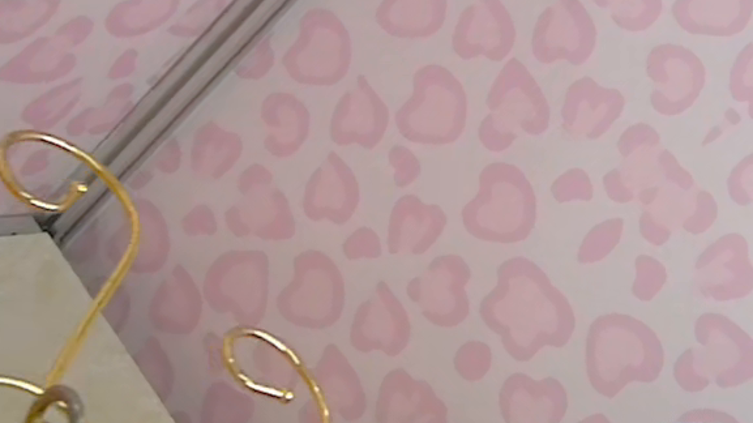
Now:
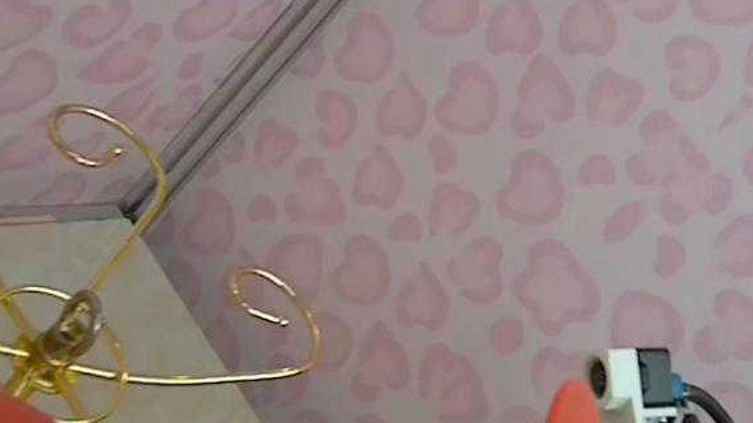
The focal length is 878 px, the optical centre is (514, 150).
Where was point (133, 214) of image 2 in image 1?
[52, 228]
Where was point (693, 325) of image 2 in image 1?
[673, 350]
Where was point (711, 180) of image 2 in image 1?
[694, 198]
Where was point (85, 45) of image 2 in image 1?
[4, 40]
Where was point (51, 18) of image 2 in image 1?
out of view
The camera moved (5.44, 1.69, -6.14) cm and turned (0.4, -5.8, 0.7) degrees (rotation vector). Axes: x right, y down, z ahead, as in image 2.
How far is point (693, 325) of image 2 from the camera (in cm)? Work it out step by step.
Same point in image 1: (673, 350)
Lens distortion: small, but non-square pixels can throw off triangulation
Estimated depth ≈ 83.2 cm
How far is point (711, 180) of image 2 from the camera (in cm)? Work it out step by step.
Same point in image 1: (694, 198)
Lens distortion: small
With the camera's turn undone = (694, 198) rotated by (-0.4, 5.8, -0.7) degrees = (790, 203)
Disparity in x = 790 - 711 = 79 px
Pixels from centre = 790 - 514 = 276 px
Depth = (focal length × move right - pixels from centre × move ahead) / disparity = (878 × 5.44 - 276 × (-6.14)) / 79 = (4776.32 - (-1694.64)) / 79 = 6470.96 / 79 = 81.9 cm
